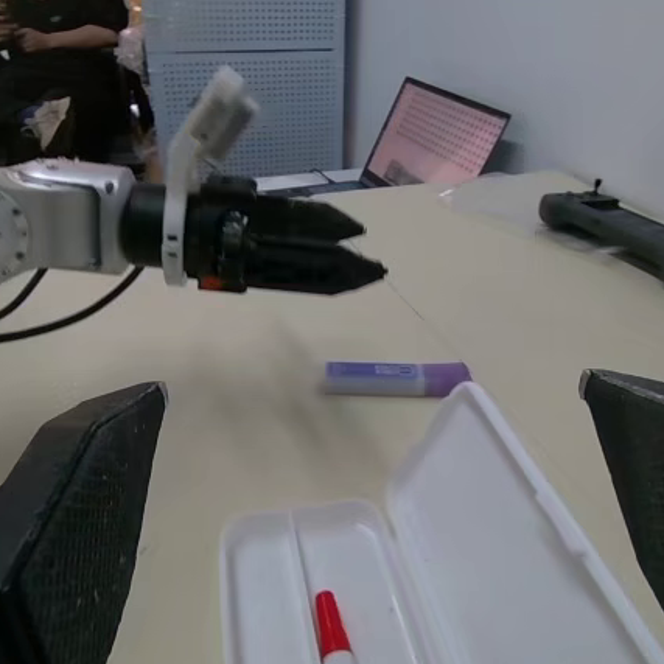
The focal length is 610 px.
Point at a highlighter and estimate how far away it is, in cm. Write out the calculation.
Location: (395, 377)
Opposite edges: (324, 379), (465, 381)
Size in pixels = sqrt((465 - 324)**2 + (381 - 379)**2) = 141 px
Physical size ~ 10.1 cm
Distance = focal length * physical size / size in pixels = 610 * 10.1 / 141 = 43.7 cm
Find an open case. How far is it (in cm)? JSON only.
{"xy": [450, 583], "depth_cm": 27.3}
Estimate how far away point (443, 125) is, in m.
1.11
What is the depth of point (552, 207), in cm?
71.5
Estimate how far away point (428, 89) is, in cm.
118.2
